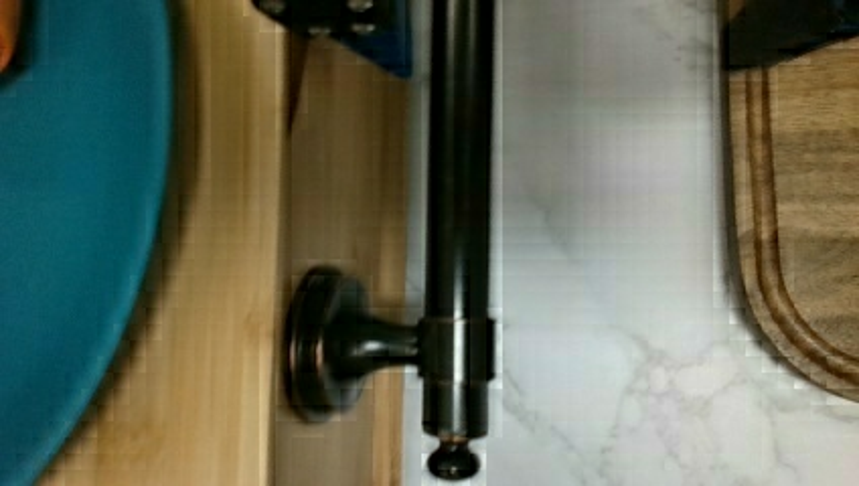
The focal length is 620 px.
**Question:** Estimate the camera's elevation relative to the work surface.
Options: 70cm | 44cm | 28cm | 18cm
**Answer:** 28cm

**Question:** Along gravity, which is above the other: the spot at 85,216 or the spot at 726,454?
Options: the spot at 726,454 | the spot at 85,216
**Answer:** the spot at 85,216

